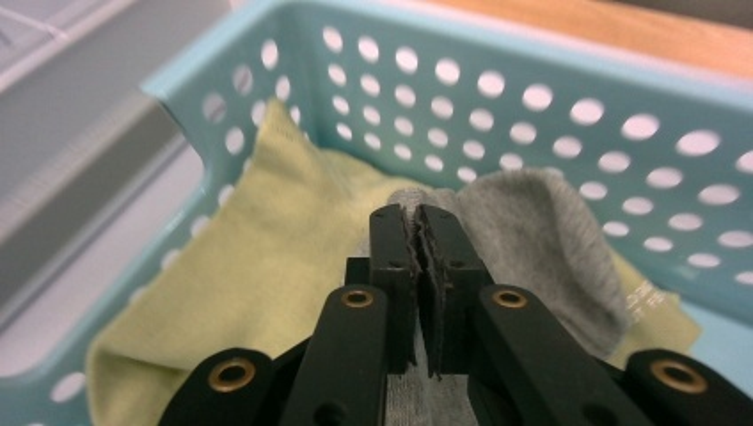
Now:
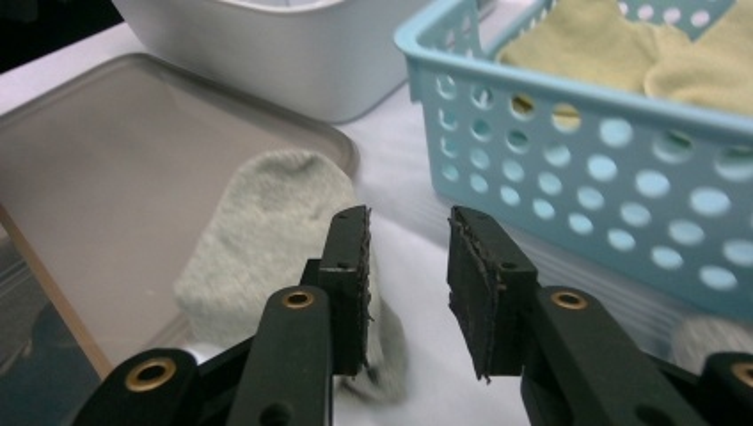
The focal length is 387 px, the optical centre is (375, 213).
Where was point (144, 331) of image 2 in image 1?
out of view
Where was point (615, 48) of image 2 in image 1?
[337, 251]
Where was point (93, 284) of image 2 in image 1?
out of view
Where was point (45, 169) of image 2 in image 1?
out of view
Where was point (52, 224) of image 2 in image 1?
out of view
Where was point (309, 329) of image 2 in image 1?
on the gripper
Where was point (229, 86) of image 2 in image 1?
out of view
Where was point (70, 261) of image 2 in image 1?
out of view
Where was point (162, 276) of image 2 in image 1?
out of view
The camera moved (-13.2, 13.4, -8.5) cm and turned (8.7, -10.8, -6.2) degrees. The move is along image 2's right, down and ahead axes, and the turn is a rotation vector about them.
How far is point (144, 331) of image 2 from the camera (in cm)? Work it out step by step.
In image 1: out of view, so can't triangulate
Depth by eye ≈ 17.4 cm
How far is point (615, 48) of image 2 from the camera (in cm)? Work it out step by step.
In image 1: (337, 251)
Lens distortion: small
Corrected for the turn = (337, 251) rotated by (-8.7, 10.8, 6.2) degrees = (403, 311)
Shift in y = 311 - 48 = 263 px
Pixels from centre = 311 - 213 = 98 px
Depth = (focal length × move down - pixels from centre × move ahead) / shift = (387 × 13.4 - 98 × (-8.5)) / 263 = (5185.8 - (-833)) / 263 = 6018.8 / 263 = 22.9 cm
